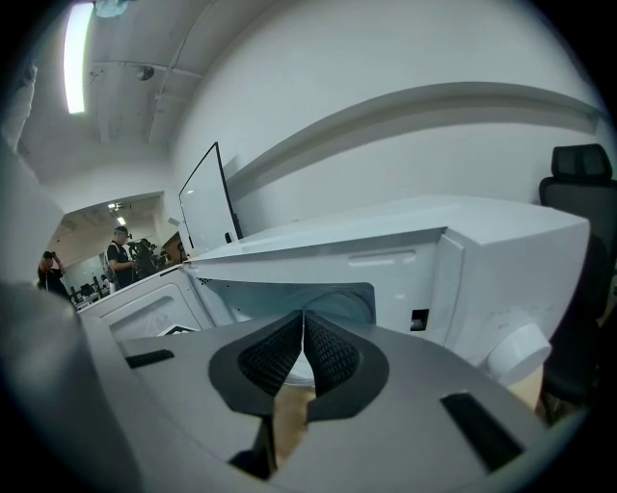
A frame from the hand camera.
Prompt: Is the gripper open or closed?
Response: The gripper looks closed, with its fingertips together.

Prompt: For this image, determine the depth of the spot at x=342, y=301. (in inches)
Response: 13.7 inches

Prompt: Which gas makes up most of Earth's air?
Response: Nitrogen gas

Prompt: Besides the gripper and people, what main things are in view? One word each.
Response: Appliance, chair, whiteboard, wall, ceiling, light

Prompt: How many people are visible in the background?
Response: Two people

